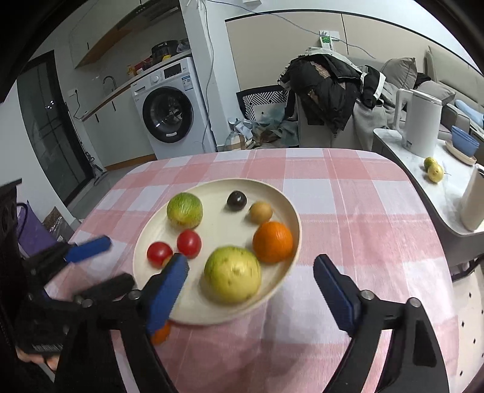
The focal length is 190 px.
| the small red tomato at [189, 242] camera range | 7.4 inches |
| the larger orange at [273, 238] width estimate | 1.4 inches |
| closer to viewer the cream round plate at [222, 227] vs the larger orange at [273, 238] | the larger orange |
